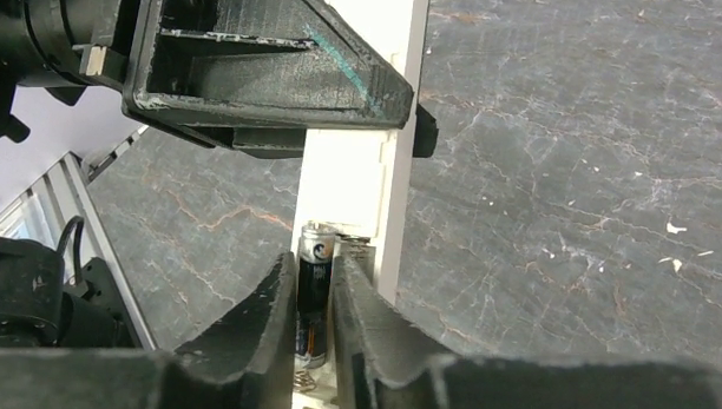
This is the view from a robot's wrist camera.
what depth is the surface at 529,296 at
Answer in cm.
The estimated depth of the surface at 529,296 from the camera is 35.6 centimetres.

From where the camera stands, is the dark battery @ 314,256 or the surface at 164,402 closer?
Of the dark battery @ 314,256 and the surface at 164,402, the lower depth value goes to the surface at 164,402.

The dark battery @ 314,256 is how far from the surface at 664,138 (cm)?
A straight line from the surface at 664,138 to the dark battery @ 314,256 would be 33.2 centimetres long.

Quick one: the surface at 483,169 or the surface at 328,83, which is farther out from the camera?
Looking at the surface at 328,83 and the surface at 483,169, the one further back is the surface at 483,169.

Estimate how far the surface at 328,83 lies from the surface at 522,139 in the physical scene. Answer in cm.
The distance separating the surface at 522,139 and the surface at 328,83 is roughly 30.5 centimetres.

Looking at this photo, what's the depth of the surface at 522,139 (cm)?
The estimated depth of the surface at 522,139 from the camera is 41.9 centimetres.

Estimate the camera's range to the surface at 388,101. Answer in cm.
The range from the camera to the surface at 388,101 is 14.1 centimetres.

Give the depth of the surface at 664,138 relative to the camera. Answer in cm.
Along the camera's viewing axis, the surface at 664,138 is 37.7 centimetres out.

